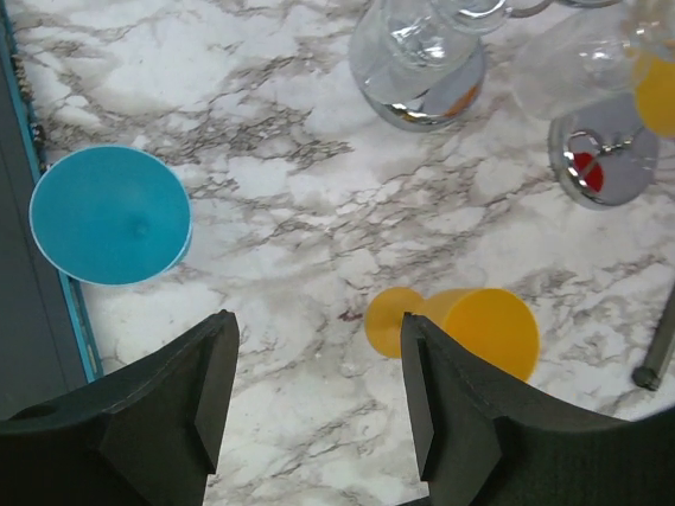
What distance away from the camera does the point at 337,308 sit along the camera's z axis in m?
0.471

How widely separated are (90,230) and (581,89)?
0.351 m

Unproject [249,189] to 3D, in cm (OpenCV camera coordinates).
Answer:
(-8.5, -6.1, 45.0)

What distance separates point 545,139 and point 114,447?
0.575 metres

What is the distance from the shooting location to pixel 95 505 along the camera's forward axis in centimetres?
6.5

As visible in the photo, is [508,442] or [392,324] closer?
[508,442]

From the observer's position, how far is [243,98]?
451 millimetres

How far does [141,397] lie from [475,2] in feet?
0.853

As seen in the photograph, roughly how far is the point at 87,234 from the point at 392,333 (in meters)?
0.304

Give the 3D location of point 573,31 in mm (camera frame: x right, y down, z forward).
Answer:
(163, -153, 322)

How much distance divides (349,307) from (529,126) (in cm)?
30.0

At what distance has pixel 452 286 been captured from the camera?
50.7 centimetres

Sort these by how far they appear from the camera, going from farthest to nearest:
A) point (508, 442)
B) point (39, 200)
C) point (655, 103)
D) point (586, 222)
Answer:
point (586, 222) → point (655, 103) → point (39, 200) → point (508, 442)

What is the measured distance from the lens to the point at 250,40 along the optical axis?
0.455m

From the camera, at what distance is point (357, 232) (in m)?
0.479

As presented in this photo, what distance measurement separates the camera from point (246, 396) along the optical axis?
444 millimetres

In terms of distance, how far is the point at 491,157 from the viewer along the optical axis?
0.525 meters

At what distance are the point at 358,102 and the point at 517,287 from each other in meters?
0.272

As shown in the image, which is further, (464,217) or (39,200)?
(464,217)

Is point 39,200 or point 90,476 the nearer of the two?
point 90,476

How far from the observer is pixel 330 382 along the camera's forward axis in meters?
0.467

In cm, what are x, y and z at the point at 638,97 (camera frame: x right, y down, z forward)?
(23.3, -12.0, 35.9)

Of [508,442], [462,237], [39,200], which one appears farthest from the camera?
[462,237]
